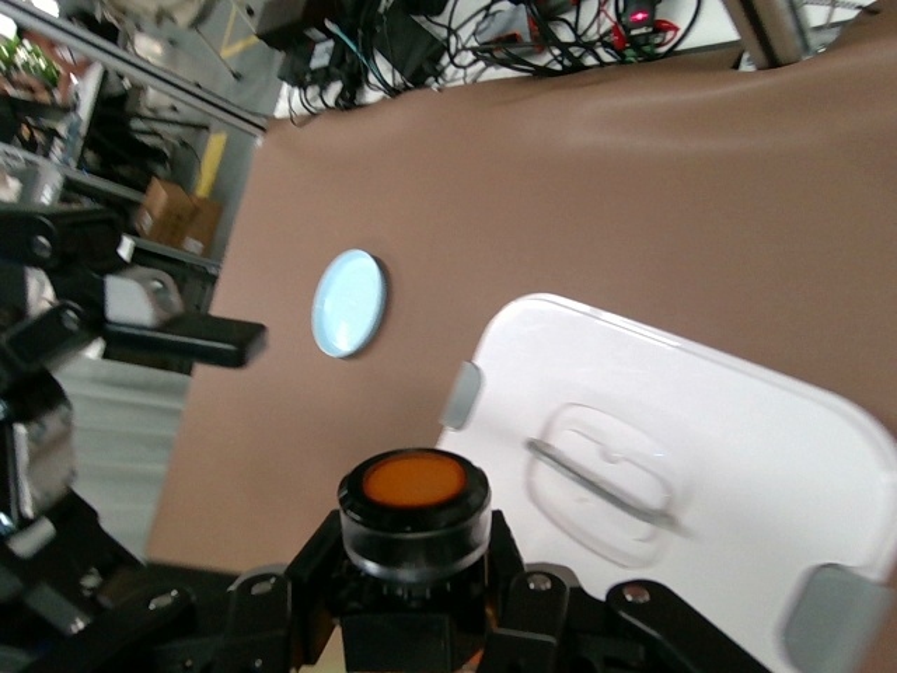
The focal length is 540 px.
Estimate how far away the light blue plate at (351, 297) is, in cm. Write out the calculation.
Actual size ≈ 18.4 cm
Opposite edges: (331, 355), (365, 253)
Apparent size = √((365 - 331)² + (355 - 253)²) = 108 px
Depth = focal length × actual size / apparent size = 540 × 18.4 / 108 = 92.0 cm
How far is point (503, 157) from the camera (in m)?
0.758
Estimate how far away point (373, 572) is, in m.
0.114
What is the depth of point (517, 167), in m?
0.734
